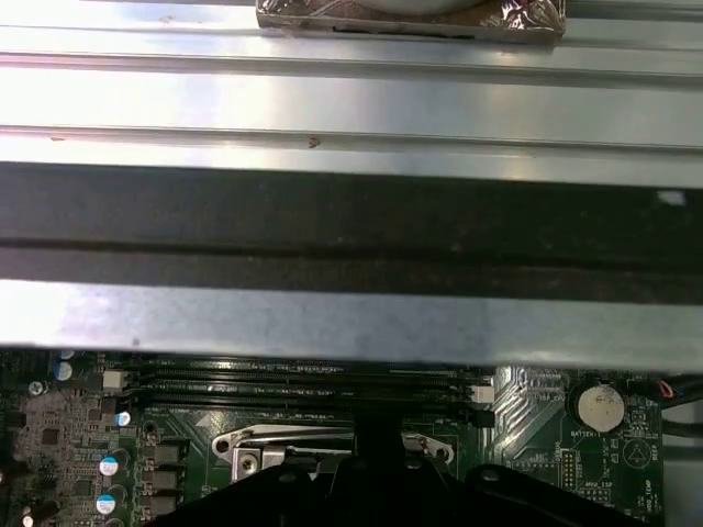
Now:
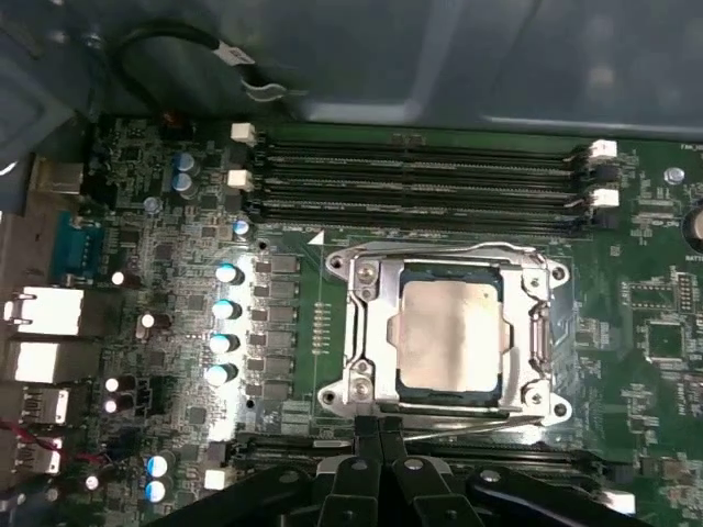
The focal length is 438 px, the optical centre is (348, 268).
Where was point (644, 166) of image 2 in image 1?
hidden
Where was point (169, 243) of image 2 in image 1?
[56, 426]
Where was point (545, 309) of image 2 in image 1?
hidden
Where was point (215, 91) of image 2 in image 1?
hidden
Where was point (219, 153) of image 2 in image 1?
hidden
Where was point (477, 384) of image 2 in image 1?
out of view
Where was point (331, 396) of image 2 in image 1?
out of view
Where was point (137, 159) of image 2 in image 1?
hidden
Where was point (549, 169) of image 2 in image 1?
hidden
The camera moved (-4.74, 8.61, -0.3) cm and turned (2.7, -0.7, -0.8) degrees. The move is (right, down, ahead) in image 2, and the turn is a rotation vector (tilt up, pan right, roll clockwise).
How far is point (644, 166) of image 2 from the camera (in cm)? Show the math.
Same point in image 1: hidden, so can't triangulate
Depth ≈ 19.1 cm
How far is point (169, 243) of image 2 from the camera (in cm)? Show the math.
Same point in image 1: (56, 426)
Lens distortion: small
With the camera's turn undone = (56, 426) rotated by (-2.7, 0.7, 0.8) degrees = (56, 444)
Disparity in y = 444 − 243 = 201 px
Pixels from centre = 444 − 268 = 176 px
Depth = (focal length × move down − pixels from centre × move ahead) / disparity = (438 × 8.61 − 176 × (-0.3)) / 201 = (3771.18 − (-52.8)) / 201 = 3823.98 / 201 = 19.0 cm
